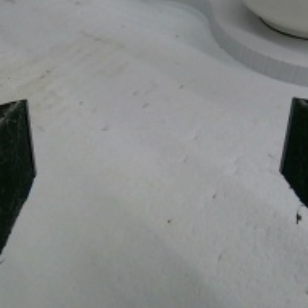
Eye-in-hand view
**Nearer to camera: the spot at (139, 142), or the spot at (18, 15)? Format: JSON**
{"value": "spot at (139, 142)"}

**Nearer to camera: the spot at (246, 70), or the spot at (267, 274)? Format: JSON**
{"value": "spot at (267, 274)"}

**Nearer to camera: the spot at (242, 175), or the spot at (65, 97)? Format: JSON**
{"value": "spot at (242, 175)"}

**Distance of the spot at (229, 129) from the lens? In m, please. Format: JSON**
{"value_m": 0.217}

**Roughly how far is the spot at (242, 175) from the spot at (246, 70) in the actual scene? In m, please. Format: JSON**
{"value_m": 0.095}

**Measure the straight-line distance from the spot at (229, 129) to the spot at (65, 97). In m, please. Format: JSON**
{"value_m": 0.114}

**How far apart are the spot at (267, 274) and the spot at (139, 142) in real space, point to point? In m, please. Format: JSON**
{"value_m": 0.099}

